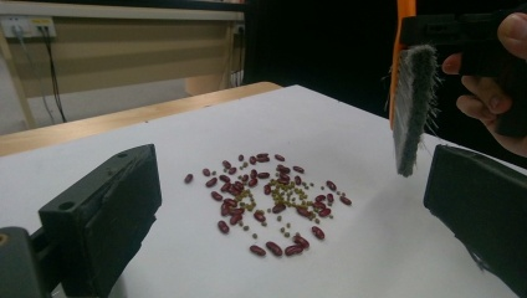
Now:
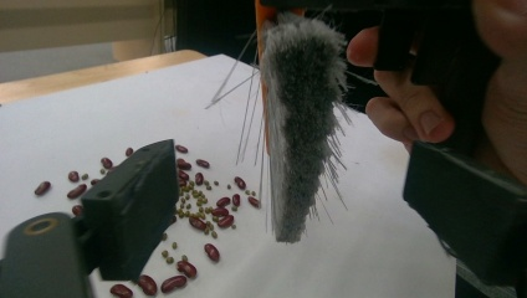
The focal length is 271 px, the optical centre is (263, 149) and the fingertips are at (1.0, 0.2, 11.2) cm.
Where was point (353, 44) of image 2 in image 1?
[446, 62]
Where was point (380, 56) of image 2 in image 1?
[463, 67]
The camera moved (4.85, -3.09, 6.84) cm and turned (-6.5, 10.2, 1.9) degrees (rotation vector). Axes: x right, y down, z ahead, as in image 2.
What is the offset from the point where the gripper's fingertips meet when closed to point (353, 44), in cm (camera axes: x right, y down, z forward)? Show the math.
In image 1: (446, 62)
Lens distortion: small, but the shift is too small to rely on once the turn is undone
Depth ≈ 14.3 cm
Right of the camera = (x - centre x) * depth / focal length = (353 - 263) * 14.3 / 271 = 4.7 cm
Down from the camera = (y - centre y) * depth / focal length = (44 - 149) * 14.3 / 271 = -5.5 cm
From the fingertips = (right, down, depth) - fingertips = (4.7, -5.5, 14.3) - (1.0, 0.2, 11.2) = (3.7, -5.7, 3.1) cm
Between the fingers? no
